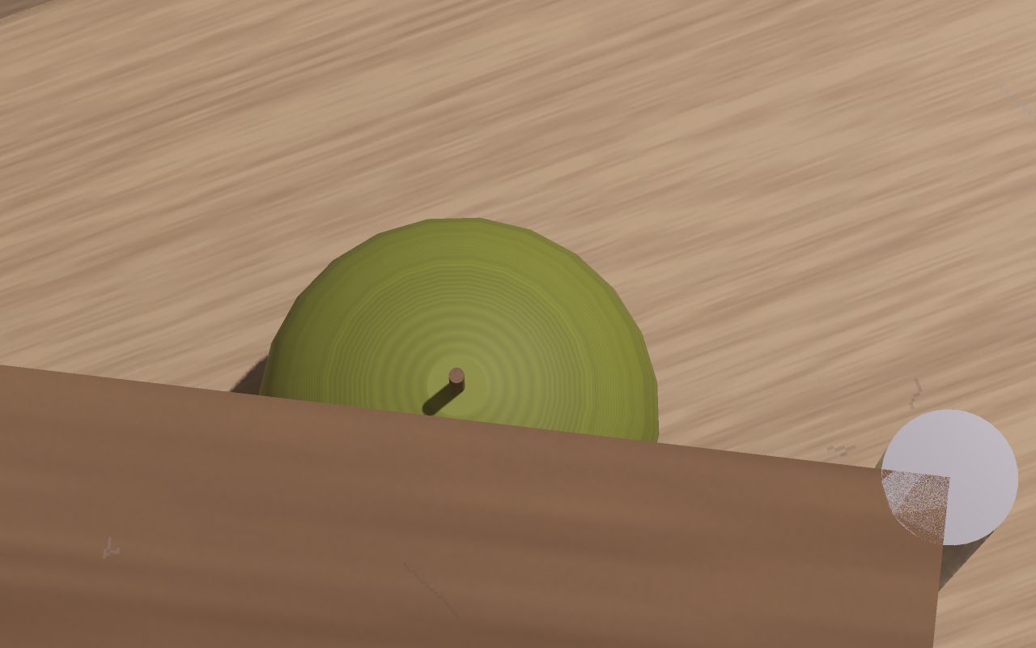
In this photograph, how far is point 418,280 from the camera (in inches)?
25.50

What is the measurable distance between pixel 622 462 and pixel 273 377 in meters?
0.279

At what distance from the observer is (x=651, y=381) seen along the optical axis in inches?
26.08

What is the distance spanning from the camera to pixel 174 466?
383 millimetres

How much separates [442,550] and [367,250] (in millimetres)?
281

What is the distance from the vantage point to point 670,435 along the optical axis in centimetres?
70.2

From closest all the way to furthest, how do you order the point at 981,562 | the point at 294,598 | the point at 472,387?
the point at 294,598 → the point at 472,387 → the point at 981,562

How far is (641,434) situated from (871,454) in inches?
2.43

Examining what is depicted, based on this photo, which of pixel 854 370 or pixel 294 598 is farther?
pixel 854 370

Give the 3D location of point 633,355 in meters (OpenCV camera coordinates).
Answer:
(0.019, 0.005, 0.658)

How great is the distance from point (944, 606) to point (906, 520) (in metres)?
0.317

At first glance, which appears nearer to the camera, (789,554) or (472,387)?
(789,554)

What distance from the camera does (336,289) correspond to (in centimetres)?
65.4

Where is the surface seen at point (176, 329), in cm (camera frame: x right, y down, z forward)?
(-6.1, 0.1, 70.5)

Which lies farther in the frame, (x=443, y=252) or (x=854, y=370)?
(x=854, y=370)

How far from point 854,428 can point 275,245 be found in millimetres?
108

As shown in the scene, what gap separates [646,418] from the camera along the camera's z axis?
0.657 m

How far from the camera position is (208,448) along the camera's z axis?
0.384m

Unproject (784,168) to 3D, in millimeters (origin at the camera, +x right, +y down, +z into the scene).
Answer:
(48, -28, 711)

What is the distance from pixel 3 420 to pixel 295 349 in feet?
0.885

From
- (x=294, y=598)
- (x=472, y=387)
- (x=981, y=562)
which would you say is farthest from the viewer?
(x=981, y=562)

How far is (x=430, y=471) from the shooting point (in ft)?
1.258

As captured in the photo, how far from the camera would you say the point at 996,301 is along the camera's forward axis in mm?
706
